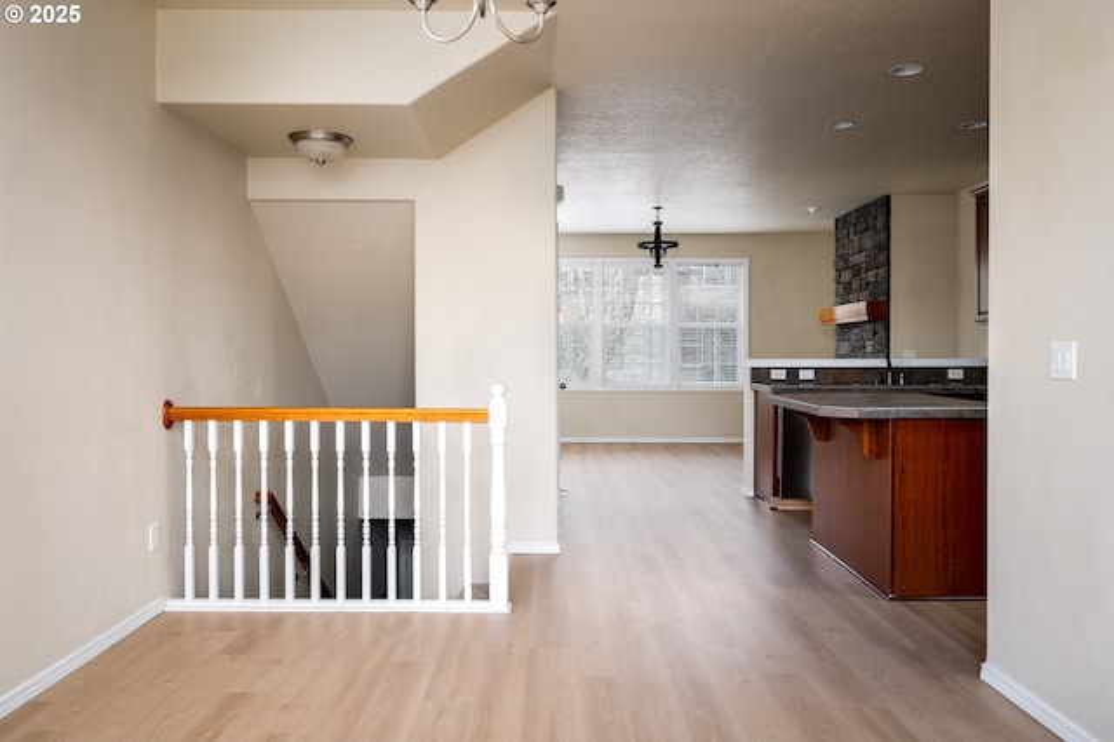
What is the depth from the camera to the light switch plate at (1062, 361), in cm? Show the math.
Edge pixels: (1064, 340), (1064, 380)
Real size across the view ≈ 11.9 cm
Size in the image = 380 - 340 = 40 px
Focal length ≈ 820 px
Distance = focal length * real size / size in the image = 820 * 11.9 / 40 = 243.9 cm
